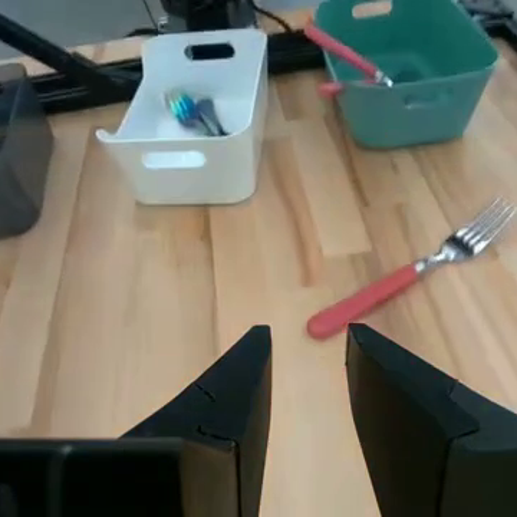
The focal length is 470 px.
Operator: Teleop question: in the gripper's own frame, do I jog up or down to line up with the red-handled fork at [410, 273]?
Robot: down
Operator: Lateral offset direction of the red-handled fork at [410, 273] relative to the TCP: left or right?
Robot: right
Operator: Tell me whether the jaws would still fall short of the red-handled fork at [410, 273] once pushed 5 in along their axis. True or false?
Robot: true
